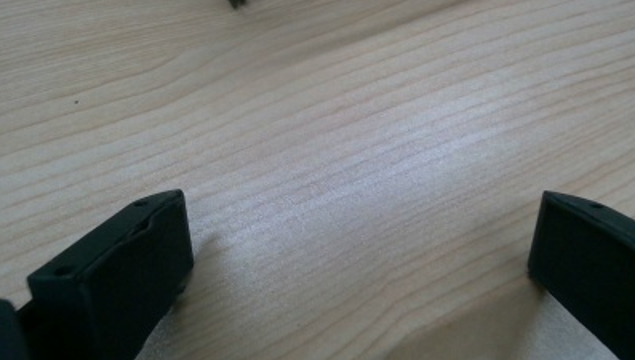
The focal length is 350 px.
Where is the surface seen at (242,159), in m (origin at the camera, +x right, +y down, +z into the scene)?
(-0.024, -0.007, 0.113)

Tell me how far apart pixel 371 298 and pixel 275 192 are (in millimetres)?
42

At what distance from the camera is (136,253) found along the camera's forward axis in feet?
0.216

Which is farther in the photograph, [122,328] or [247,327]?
[247,327]

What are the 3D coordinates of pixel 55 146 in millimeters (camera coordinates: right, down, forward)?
(-87, -11, 116)

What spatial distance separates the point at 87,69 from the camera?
5.18 inches

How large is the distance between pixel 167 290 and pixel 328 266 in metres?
0.042

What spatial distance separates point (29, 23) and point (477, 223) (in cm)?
18.6

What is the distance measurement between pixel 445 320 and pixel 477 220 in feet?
0.102

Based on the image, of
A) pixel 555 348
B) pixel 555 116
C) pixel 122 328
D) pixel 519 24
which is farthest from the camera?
pixel 519 24

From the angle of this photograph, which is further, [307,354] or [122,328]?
[307,354]

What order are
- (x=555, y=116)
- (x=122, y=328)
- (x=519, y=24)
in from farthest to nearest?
(x=519, y=24) > (x=555, y=116) > (x=122, y=328)

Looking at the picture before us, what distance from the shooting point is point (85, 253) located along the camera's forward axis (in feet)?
0.193

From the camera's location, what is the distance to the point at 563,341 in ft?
0.284

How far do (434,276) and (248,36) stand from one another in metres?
0.111

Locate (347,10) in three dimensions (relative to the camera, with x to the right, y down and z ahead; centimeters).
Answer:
(1.3, -7.0, 14.4)

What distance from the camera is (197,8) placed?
0.146 m

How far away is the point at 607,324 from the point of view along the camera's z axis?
64 mm

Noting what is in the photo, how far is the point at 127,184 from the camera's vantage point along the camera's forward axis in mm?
110

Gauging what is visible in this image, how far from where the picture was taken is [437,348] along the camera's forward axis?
3.41 inches

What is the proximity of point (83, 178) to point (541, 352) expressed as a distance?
140mm

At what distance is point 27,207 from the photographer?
107mm
